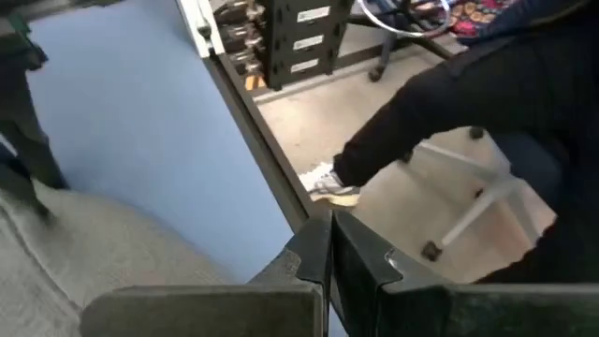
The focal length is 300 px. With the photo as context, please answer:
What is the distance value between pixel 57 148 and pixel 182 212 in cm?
8.5

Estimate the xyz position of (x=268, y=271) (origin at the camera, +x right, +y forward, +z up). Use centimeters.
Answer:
(-0.7, 6.5, -2.1)

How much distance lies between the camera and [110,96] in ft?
0.65

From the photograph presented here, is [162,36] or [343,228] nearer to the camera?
[343,228]

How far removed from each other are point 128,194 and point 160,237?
3.0cm

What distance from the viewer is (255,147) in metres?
0.19

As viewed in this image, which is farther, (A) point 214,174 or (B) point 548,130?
(B) point 548,130

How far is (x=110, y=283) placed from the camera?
0.505 ft

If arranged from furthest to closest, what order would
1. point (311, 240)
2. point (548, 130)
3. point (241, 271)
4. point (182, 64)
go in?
point (548, 130), point (182, 64), point (241, 271), point (311, 240)

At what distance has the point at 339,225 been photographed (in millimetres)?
90

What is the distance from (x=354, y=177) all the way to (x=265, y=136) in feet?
2.09

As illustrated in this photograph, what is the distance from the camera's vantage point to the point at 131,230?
0.550 ft

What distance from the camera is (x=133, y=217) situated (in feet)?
0.56

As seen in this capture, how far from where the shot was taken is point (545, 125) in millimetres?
545

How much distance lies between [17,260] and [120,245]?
48mm

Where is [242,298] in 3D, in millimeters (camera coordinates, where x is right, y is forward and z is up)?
(-7, 35, -15)

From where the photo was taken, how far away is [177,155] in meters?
0.18

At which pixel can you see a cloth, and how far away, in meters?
(112, 253), 0.161 meters
